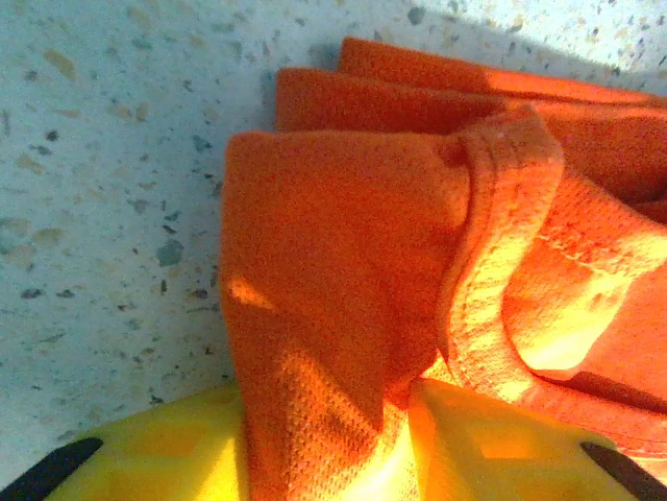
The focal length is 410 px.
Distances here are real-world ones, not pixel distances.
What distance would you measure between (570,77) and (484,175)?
0.160 feet

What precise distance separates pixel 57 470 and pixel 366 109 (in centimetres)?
7.3

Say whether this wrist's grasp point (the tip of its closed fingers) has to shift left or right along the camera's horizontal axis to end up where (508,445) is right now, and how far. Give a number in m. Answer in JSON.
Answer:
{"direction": "right", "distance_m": 0.029}

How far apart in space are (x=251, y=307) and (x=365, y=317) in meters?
0.021

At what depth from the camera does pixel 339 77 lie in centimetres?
7.0

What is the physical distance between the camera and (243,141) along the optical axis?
6.3cm

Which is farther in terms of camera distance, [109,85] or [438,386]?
[438,386]

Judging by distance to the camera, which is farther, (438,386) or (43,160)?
(438,386)

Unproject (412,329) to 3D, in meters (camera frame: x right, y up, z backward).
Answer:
(0.016, -0.016, -0.081)

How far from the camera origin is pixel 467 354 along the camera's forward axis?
0.082 metres

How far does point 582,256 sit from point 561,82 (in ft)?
0.127

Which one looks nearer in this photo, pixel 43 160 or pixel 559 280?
pixel 43 160

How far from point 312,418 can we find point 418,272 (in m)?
0.032

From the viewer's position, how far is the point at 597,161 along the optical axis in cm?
9.5

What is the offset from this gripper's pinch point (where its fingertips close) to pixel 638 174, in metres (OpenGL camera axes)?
(0.074, 0.053, -0.006)

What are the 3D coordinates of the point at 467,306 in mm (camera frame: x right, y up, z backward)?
(25, -11, -77)

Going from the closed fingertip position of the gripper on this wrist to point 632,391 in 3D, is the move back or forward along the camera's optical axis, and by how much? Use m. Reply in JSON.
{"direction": "forward", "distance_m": 0.022}

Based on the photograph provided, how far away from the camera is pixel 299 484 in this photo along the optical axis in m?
0.073

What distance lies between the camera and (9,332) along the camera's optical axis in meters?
0.067

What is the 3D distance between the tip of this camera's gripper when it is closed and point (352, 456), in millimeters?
18

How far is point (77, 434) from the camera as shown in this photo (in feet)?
0.257

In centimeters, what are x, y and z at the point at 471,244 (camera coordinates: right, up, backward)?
(2.4, 0.1, -7.1)

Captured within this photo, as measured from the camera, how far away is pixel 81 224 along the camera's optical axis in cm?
6.5

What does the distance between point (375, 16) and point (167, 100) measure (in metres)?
0.039

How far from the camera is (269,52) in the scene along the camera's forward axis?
0.220ft
